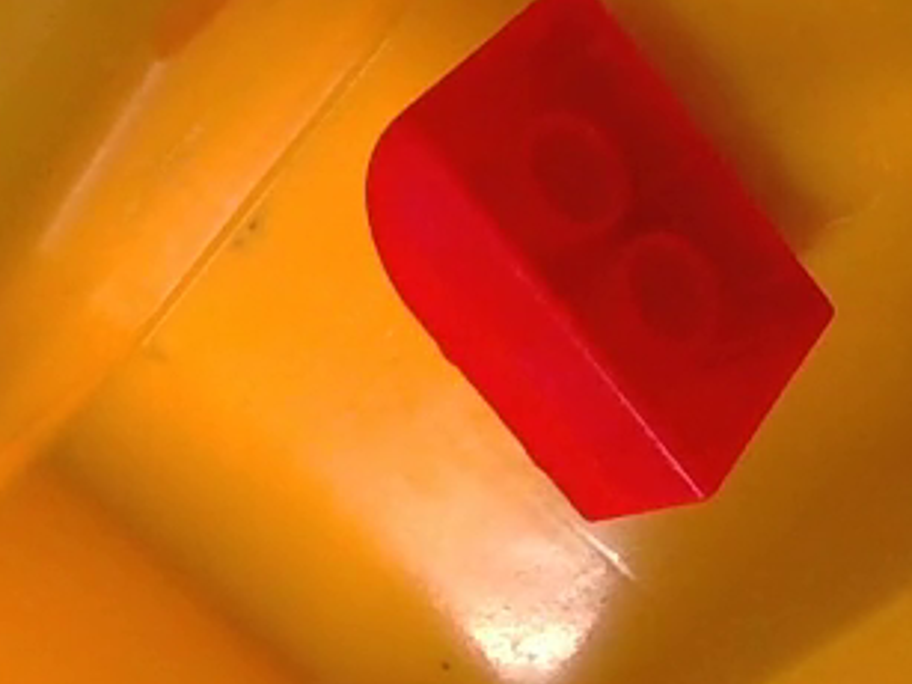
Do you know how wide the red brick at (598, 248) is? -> 4.7 cm.
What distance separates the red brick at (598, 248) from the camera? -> 11.5 cm.
